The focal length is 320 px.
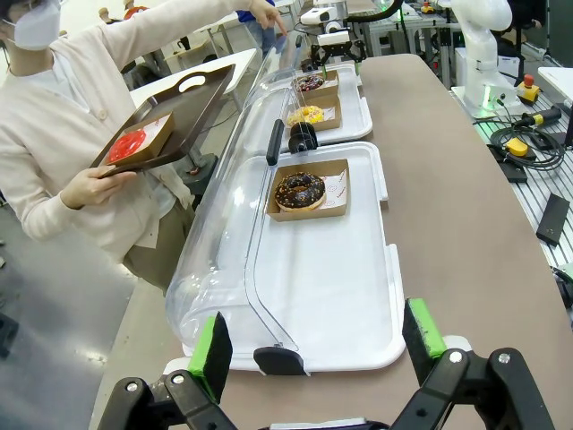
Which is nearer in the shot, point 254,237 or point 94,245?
point 254,237

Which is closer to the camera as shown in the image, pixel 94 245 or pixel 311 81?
pixel 311 81

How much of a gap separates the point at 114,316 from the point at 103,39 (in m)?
1.582

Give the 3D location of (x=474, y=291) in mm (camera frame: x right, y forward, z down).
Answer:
(263, 391, 100)

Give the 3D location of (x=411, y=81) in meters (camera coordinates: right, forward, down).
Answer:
(0.367, 0.841, -0.401)

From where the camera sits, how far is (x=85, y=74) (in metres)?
0.570

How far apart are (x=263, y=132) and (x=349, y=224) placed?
0.210 metres

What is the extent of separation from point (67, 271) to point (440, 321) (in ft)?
8.387

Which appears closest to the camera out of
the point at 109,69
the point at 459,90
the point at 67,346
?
the point at 109,69

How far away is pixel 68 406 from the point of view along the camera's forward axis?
4.283ft

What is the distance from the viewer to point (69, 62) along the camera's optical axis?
1.754 ft

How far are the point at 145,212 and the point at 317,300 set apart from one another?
0.513 metres

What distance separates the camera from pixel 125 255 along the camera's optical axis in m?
0.779

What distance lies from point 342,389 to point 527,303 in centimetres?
28.0

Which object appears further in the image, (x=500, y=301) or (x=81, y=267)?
(x=81, y=267)

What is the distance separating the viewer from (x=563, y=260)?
49.2cm

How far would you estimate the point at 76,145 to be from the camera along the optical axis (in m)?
0.569

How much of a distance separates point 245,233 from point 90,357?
178.2cm

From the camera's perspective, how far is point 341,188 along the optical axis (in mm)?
580

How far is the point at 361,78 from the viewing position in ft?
3.045

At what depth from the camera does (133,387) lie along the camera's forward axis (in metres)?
0.089

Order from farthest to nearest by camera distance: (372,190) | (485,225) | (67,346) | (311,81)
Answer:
(67,346)
(311,81)
(372,190)
(485,225)

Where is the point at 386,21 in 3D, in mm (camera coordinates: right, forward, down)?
(739, 1997, -1455)
